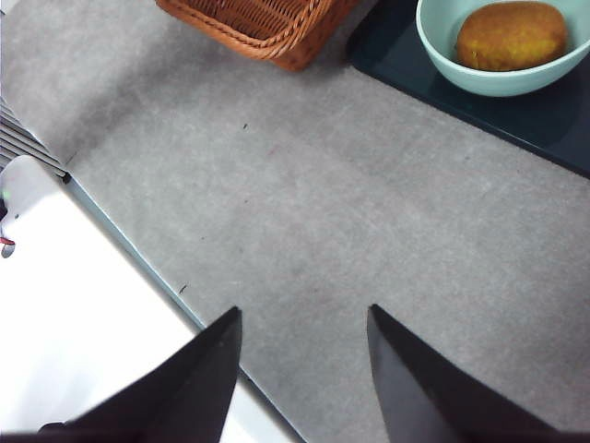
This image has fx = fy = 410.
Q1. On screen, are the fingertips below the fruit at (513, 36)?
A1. Yes.

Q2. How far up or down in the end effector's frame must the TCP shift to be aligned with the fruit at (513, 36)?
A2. 8.6cm up.

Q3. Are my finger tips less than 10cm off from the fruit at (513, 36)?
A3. No.

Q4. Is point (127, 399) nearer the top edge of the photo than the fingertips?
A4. No.

